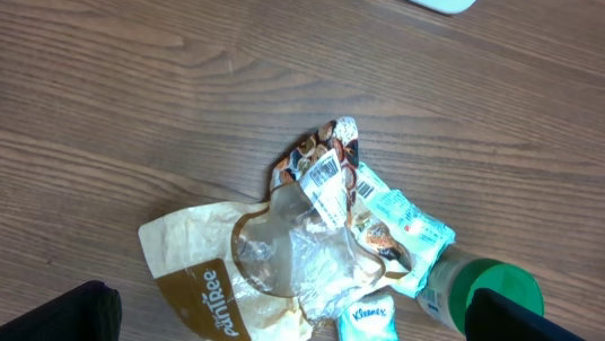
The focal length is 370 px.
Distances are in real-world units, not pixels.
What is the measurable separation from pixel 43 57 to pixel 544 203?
1.636 feet

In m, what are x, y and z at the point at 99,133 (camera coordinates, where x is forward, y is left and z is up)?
(0.310, 0.175, 0.032)

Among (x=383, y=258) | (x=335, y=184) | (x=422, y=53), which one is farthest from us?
(x=422, y=53)

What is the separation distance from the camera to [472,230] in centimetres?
36.7

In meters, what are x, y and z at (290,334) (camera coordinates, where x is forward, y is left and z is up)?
(0.269, 0.009, -0.122)

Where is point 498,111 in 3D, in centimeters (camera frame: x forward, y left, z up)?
(38.4, -20.2, 6.1)

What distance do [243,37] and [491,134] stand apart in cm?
26.6

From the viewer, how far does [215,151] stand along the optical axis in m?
0.327

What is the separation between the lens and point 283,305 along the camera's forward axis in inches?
10.80

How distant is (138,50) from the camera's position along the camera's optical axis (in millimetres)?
322

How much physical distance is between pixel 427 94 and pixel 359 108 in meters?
0.073

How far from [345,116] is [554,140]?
231 mm

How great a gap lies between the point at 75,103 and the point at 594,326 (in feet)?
1.805

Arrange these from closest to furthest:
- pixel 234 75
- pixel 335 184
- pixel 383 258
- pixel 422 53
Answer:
pixel 335 184, pixel 383 258, pixel 234 75, pixel 422 53

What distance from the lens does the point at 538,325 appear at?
0.073 metres

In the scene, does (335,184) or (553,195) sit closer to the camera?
(335,184)

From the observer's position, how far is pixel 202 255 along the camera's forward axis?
0.281 meters

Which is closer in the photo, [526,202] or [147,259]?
[147,259]

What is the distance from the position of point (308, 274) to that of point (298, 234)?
32mm

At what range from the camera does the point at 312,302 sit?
27.8 centimetres

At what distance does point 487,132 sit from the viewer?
37.9 cm

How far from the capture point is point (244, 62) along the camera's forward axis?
1.111 ft

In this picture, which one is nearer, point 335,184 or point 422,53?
point 335,184
